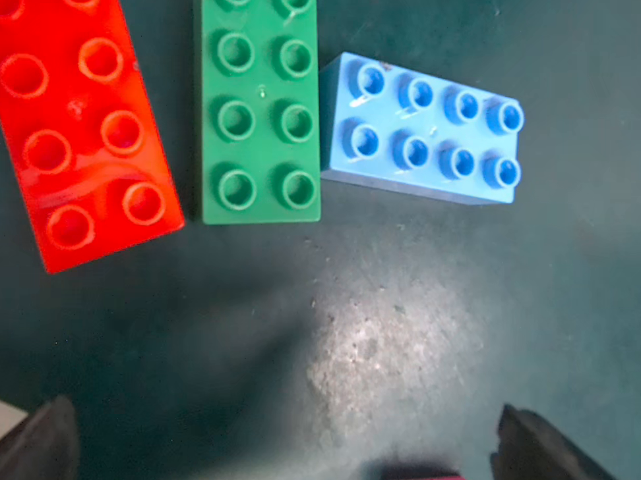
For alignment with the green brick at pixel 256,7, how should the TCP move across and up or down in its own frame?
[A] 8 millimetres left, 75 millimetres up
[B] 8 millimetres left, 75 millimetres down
A

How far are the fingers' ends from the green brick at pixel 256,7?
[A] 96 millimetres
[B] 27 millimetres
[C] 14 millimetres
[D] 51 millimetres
A

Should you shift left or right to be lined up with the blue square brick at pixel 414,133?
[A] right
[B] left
A

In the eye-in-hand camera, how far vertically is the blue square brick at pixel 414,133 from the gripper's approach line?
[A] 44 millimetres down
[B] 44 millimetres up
B

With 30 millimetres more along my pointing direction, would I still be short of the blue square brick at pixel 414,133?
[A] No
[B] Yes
B

